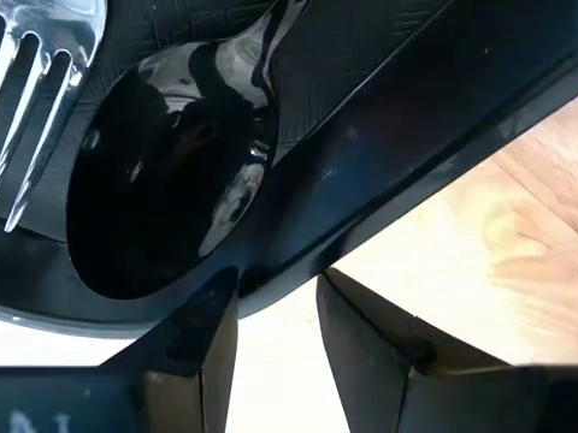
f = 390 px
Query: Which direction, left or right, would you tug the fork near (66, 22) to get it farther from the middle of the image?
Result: left
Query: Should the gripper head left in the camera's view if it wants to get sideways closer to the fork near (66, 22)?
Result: yes
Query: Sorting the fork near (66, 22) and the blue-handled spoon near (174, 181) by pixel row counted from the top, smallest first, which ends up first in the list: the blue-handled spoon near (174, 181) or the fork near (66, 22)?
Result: the fork
